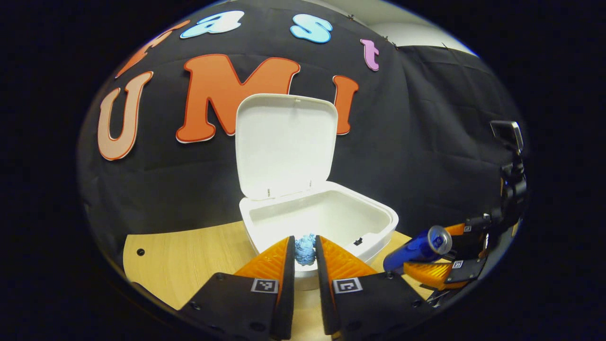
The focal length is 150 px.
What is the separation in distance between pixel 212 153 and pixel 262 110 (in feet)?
0.893

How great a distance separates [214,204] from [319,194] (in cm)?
37.5

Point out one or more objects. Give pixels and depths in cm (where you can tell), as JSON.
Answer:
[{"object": "desk", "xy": [189, 255], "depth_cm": 31.4}, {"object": "crumpled paper", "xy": [305, 248], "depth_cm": 12.6}, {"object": "garbage bin", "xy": [374, 237]}]

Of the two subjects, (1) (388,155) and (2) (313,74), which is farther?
(1) (388,155)

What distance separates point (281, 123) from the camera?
0.229 m

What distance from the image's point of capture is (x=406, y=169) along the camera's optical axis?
0.519m

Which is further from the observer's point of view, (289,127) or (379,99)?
(379,99)

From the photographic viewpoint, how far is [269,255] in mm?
104

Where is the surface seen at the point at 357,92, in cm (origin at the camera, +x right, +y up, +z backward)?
(22.6, 38.6, -51.6)

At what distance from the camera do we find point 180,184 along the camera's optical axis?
0.351 meters

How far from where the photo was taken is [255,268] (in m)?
0.082

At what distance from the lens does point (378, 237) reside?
0.551ft

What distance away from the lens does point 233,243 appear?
1.462 ft

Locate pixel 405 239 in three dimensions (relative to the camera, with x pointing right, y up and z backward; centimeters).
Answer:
(38.3, -27.6, -41.7)

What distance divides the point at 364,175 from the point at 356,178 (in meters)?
0.044

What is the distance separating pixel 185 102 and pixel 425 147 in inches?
32.08

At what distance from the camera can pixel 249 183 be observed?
0.799ft
